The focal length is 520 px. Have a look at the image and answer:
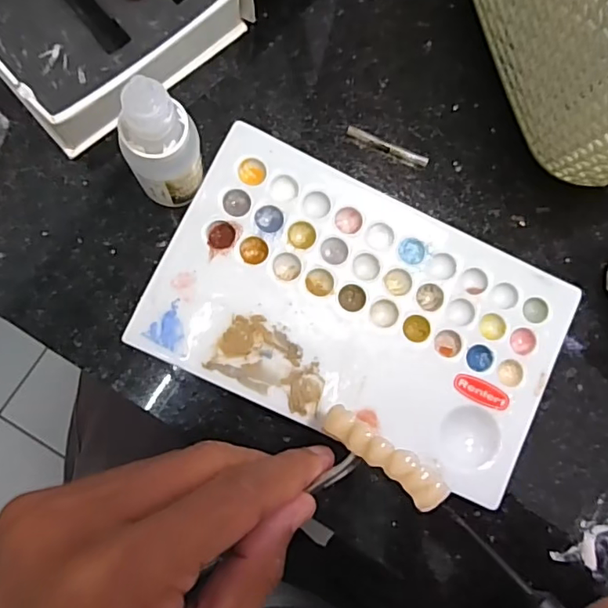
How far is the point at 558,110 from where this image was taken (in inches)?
7.45

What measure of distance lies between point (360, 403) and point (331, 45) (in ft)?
0.481

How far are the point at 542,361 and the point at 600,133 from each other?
86 mm

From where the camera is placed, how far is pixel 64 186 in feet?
0.660

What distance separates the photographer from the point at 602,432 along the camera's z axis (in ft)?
0.719

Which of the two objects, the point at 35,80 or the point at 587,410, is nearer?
the point at 35,80

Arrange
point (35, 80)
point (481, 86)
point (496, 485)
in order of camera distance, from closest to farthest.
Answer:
point (35, 80) → point (496, 485) → point (481, 86)

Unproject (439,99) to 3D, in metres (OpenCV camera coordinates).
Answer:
(0.058, -0.087, 0.223)

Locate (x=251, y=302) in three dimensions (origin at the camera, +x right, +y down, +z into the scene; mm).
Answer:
(-19, 0, 196)

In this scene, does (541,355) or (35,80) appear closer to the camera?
(35,80)

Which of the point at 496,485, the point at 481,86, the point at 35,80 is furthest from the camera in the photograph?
the point at 481,86

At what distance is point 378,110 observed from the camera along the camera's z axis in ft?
0.720

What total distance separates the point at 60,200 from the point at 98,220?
1.6 cm

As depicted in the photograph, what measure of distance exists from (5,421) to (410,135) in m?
0.946

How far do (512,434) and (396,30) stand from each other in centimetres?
17.3

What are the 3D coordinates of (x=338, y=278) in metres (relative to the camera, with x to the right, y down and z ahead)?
(0.013, -0.010, 0.201)

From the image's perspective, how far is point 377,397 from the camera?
0.651ft

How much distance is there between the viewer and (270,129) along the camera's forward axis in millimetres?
213

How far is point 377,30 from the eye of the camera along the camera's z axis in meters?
0.222

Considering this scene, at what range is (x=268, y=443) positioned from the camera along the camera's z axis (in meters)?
0.205

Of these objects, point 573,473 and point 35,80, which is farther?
point 573,473

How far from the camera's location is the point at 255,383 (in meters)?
0.193

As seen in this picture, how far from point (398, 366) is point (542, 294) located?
66 mm
